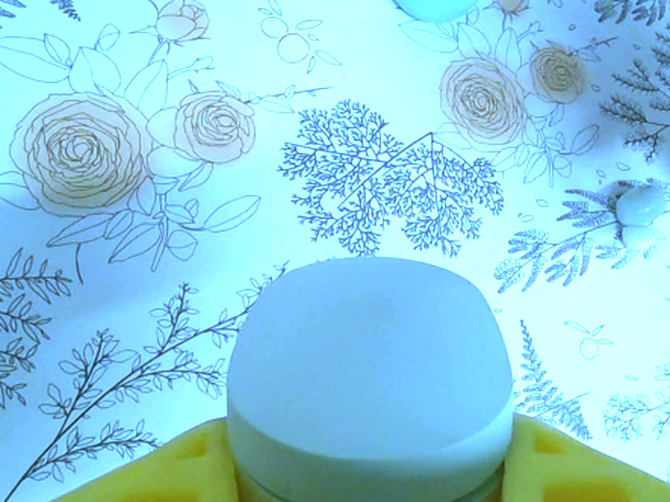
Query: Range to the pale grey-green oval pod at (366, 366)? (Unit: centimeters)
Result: 7.5 centimetres
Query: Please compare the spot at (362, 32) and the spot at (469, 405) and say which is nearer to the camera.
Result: the spot at (469, 405)
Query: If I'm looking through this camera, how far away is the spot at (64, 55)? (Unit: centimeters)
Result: 18.7 centimetres
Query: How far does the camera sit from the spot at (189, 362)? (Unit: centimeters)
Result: 17.7 centimetres
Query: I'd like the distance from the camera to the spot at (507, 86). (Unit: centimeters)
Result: 23.7 centimetres
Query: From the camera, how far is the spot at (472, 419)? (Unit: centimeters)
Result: 6.8 centimetres
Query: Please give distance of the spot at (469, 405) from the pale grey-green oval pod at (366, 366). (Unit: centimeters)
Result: 1.4 centimetres
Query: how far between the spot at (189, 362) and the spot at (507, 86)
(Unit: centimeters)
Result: 16.3 centimetres
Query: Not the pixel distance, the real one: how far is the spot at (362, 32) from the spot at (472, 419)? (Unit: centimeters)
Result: 18.5 centimetres
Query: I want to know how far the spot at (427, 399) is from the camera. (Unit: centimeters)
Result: 7.0 centimetres
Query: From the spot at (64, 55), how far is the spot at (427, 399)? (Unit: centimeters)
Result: 17.2 centimetres
